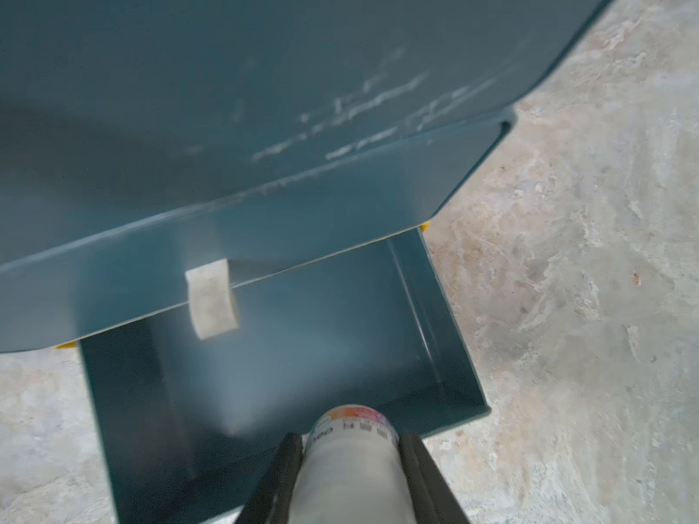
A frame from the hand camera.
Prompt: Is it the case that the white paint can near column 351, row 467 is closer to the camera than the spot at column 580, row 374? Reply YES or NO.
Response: YES.

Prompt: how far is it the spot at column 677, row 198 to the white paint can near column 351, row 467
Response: Just about 31.1 cm.

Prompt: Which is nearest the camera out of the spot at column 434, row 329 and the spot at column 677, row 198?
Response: I'd say the spot at column 434, row 329.

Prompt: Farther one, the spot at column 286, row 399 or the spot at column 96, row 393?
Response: It would be the spot at column 286, row 399.

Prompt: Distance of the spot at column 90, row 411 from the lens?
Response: Around 20.3 cm.

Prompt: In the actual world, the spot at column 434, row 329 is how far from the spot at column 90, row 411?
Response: They're about 24.4 cm apart.

